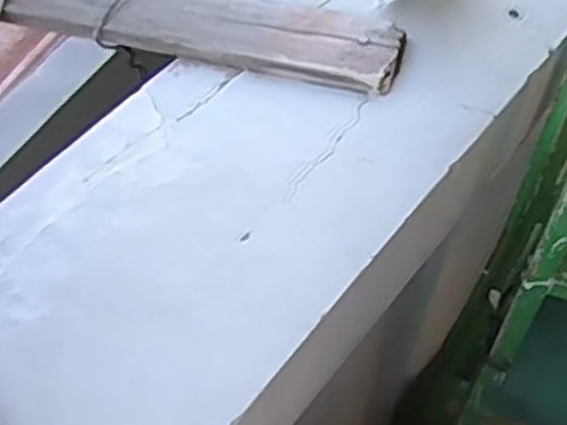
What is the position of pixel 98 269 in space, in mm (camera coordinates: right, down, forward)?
(-113, 36, 495)

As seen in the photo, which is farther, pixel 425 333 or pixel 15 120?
pixel 15 120

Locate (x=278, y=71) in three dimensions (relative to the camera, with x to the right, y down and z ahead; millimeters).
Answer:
(-2, -97, 561)

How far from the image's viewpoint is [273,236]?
492 millimetres

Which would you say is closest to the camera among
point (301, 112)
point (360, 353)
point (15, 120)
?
point (301, 112)

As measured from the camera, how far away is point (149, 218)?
511 millimetres

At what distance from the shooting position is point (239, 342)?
1.501 feet

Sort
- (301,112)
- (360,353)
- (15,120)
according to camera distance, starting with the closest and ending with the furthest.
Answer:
(301,112)
(360,353)
(15,120)

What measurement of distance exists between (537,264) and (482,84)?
0.451ft

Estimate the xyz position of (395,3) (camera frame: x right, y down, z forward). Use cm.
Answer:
(8.5, -15.6, 60.2)

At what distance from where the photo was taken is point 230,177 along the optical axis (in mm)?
520

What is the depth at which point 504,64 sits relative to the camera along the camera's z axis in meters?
0.557

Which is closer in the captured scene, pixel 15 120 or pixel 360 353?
pixel 360 353

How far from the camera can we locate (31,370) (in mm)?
456

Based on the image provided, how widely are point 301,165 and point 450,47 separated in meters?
0.149

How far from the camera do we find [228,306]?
0.473 meters

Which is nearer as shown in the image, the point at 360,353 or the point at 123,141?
the point at 123,141

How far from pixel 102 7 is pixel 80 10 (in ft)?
0.057

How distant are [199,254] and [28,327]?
10.8 centimetres

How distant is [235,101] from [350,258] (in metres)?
0.152

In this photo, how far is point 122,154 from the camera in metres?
0.544

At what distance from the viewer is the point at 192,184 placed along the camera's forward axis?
522 millimetres

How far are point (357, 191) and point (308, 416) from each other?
348 millimetres
